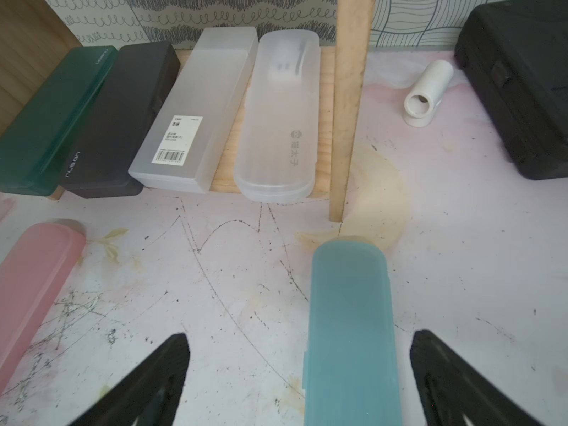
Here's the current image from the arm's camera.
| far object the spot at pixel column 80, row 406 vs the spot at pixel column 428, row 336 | the spot at pixel column 80, row 406 |
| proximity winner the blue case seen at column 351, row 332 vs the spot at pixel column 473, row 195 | the blue case seen at column 351, row 332 |
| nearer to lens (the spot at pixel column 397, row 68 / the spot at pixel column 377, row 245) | the spot at pixel column 377, row 245 |
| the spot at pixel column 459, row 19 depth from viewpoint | 35.7 centimeters |
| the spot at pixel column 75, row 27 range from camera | 49.8 centimeters |
